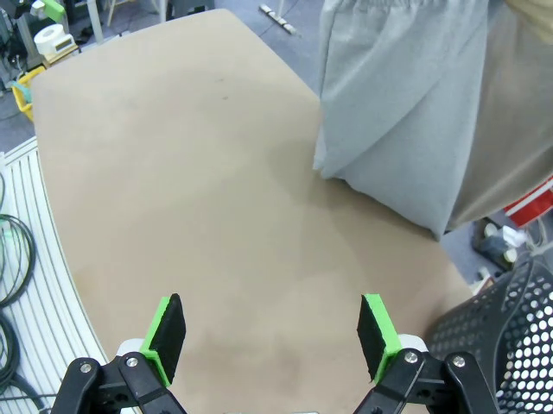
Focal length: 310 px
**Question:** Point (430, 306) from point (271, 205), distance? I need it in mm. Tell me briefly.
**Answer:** 332 millimetres or so.

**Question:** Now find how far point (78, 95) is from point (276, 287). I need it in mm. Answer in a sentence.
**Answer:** I get 589 millimetres.

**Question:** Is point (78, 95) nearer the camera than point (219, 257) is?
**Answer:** no

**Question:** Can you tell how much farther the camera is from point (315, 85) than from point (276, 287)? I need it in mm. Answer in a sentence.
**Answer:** It's 1386 millimetres deeper.

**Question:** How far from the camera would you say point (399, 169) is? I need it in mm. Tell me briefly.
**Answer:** Somewhere near 460 millimetres.

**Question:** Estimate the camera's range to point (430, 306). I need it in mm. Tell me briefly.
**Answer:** Maybe 494 millimetres.

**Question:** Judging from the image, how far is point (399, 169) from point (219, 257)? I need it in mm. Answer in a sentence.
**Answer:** It comes to 311 millimetres.

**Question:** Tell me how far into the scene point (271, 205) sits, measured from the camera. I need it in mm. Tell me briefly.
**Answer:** 526 millimetres.

